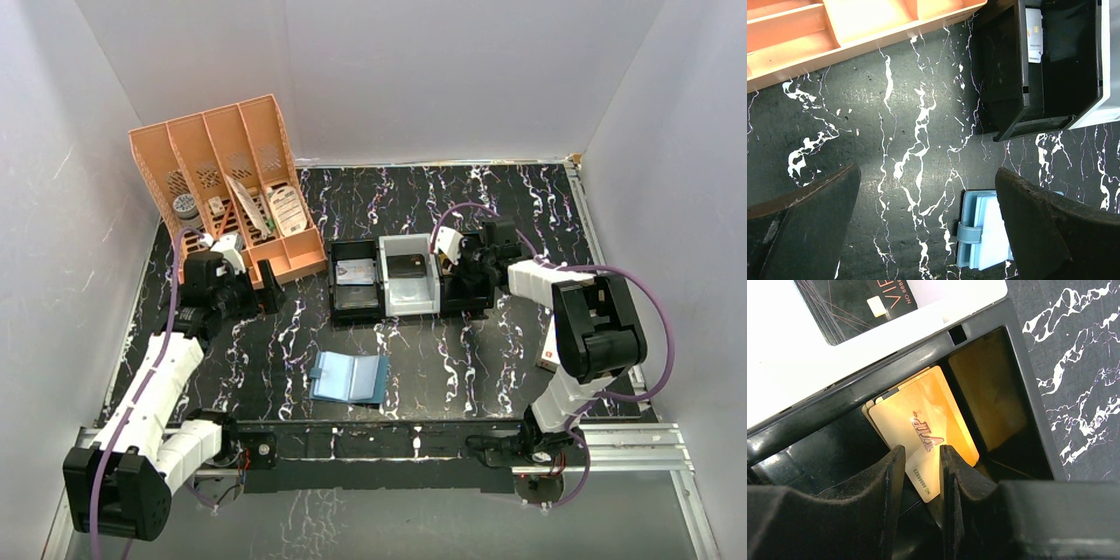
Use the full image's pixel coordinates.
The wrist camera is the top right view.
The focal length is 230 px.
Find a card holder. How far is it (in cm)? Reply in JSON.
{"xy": [983, 233], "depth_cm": 28.7}
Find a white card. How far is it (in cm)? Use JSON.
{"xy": [1033, 35], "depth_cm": 30.8}
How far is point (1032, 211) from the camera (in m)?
0.09
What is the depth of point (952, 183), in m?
0.29
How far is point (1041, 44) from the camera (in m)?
0.31
